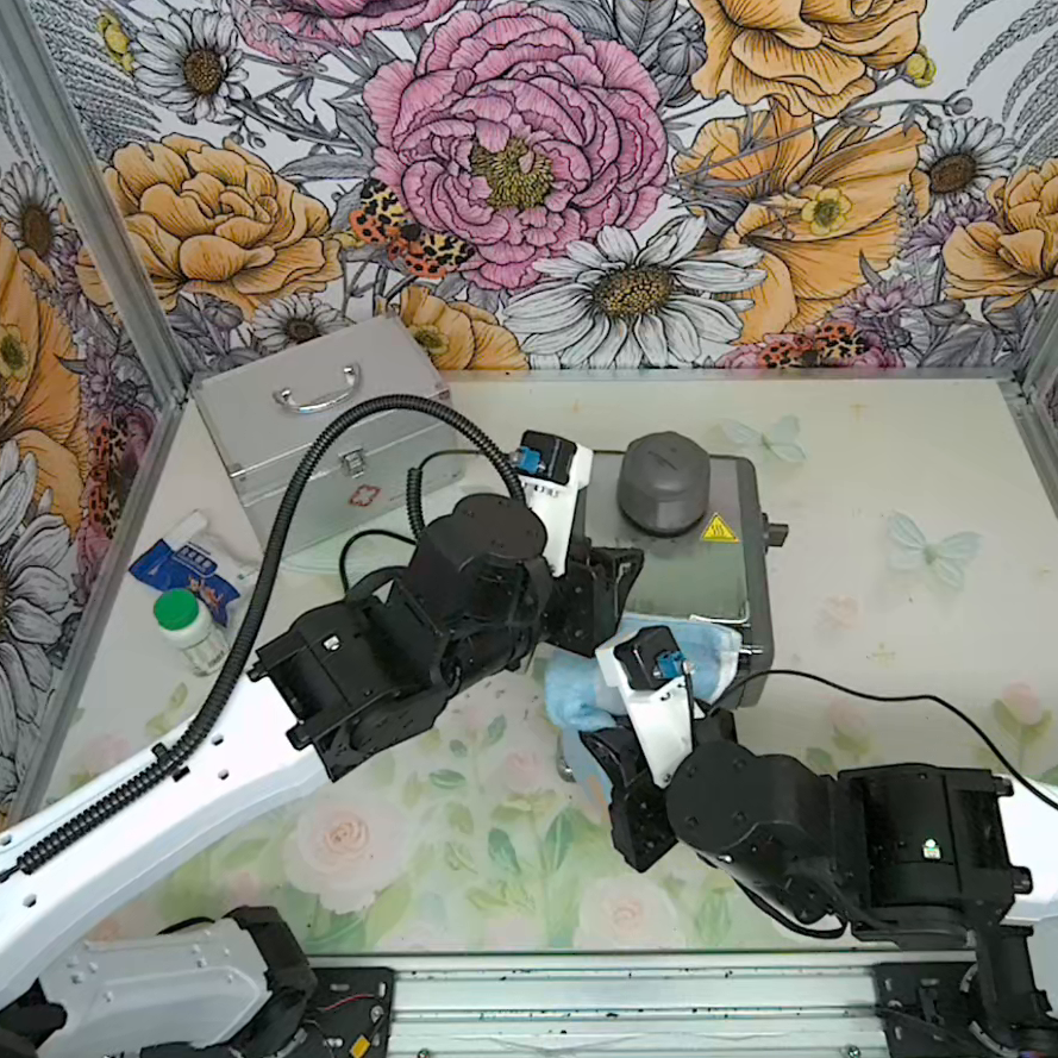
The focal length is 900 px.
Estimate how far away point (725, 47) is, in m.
0.93
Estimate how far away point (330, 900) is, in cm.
81.6
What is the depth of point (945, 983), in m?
0.76
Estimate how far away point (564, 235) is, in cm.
110.4
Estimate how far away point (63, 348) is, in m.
1.02
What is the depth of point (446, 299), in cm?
118.1
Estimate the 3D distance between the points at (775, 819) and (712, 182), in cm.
78.6
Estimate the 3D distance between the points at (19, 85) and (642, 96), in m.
0.64
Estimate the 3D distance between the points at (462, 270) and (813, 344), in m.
0.49
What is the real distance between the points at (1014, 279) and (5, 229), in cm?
117.0
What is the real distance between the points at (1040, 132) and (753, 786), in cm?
87.7
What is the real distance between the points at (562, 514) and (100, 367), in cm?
76.5
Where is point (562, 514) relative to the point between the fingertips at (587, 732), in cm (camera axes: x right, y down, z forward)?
-1.8, -16.1, -5.3
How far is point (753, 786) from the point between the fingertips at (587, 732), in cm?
22.1
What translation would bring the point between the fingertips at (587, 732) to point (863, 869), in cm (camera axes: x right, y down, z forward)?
14.3, 1.9, -17.6
